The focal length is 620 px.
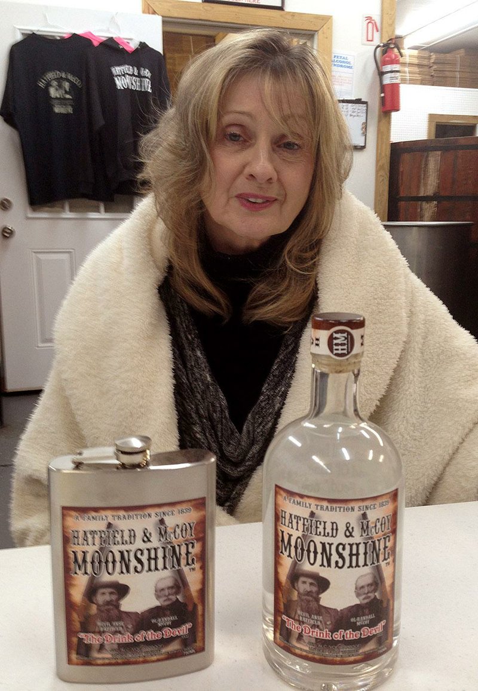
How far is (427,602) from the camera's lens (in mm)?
518

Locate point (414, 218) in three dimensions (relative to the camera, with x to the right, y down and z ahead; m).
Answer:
(0.98, -0.71, 3.48)

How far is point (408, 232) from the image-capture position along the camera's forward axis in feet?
8.67

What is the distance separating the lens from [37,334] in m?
3.19

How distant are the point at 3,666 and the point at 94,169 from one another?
2.91 m

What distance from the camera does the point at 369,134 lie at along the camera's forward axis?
11.5 ft

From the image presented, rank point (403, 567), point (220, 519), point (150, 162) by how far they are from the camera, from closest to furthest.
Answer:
1. point (403, 567)
2. point (220, 519)
3. point (150, 162)

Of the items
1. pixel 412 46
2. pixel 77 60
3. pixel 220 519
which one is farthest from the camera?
pixel 412 46

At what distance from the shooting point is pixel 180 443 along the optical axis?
96cm

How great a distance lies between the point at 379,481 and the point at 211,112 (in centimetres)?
67

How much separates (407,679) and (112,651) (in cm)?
20

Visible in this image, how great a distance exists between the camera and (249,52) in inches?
35.0

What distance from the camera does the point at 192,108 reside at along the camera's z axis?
91cm

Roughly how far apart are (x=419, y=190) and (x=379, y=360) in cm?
279

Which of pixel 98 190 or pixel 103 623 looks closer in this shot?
pixel 103 623

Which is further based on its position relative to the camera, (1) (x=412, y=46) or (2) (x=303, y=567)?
(1) (x=412, y=46)

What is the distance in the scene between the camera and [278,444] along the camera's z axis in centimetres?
42

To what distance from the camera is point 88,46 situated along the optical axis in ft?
9.73

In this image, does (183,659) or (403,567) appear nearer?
(183,659)

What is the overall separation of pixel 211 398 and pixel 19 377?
2.44 meters

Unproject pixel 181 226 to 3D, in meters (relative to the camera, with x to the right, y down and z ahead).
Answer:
(-0.09, -0.19, 0.98)

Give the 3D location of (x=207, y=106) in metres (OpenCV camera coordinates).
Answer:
(-0.05, -0.34, 0.89)

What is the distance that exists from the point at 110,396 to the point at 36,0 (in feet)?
9.27
